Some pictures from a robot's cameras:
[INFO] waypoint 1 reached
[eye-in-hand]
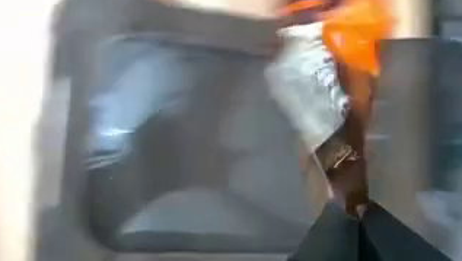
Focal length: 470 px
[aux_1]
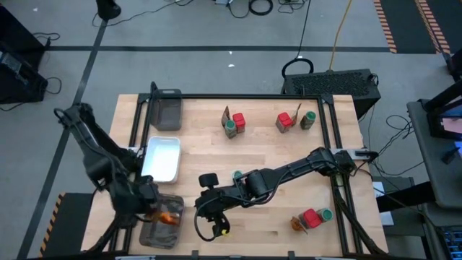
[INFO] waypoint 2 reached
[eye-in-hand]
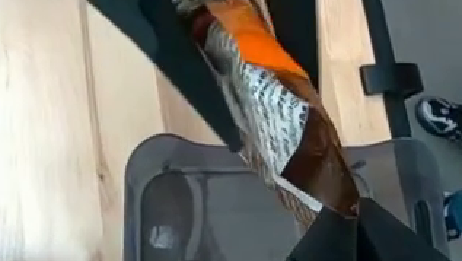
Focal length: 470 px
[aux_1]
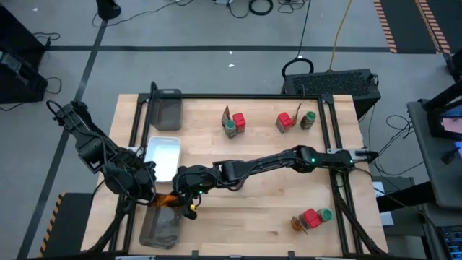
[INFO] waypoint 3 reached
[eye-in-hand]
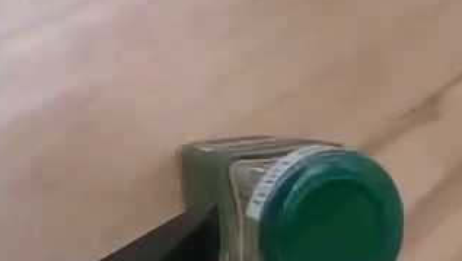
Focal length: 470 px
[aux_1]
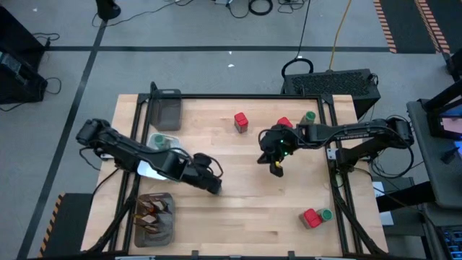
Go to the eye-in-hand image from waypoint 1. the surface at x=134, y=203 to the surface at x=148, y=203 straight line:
0.7 centimetres
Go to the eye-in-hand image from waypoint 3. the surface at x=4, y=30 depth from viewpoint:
19.5 centimetres
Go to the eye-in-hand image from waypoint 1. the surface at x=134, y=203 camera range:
27.2 centimetres
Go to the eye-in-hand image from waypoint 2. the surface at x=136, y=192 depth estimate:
33.2 centimetres
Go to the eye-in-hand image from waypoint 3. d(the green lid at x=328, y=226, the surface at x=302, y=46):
13.2 centimetres
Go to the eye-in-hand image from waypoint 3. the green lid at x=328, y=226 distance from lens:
11.9 centimetres
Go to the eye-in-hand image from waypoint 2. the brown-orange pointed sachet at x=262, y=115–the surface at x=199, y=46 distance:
3.1 centimetres
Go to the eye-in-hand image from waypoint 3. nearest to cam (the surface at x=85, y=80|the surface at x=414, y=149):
the surface at x=85, y=80
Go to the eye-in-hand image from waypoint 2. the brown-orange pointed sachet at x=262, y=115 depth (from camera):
11.2 centimetres
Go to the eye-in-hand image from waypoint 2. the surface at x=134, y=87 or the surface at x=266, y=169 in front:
the surface at x=266, y=169
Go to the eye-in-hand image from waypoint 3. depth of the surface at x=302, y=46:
23.2 centimetres
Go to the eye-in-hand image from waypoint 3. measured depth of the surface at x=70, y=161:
20.3 centimetres
